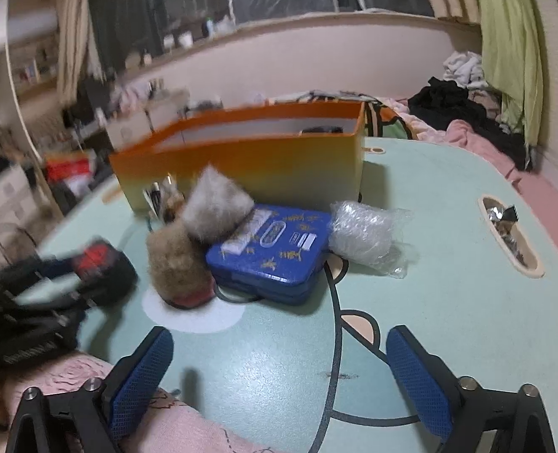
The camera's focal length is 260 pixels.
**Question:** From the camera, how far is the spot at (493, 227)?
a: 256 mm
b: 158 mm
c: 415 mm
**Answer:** b

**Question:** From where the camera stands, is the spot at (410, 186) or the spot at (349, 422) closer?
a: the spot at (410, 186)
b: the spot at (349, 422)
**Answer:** b

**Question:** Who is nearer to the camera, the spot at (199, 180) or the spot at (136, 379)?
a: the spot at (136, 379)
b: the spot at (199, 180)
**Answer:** a

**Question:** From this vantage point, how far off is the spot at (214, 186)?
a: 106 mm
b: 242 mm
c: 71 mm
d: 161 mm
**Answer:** d

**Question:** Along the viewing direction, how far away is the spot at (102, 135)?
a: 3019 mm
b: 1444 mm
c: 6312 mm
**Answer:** b

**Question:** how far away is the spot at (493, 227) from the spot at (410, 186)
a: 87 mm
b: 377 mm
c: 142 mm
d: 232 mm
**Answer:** a

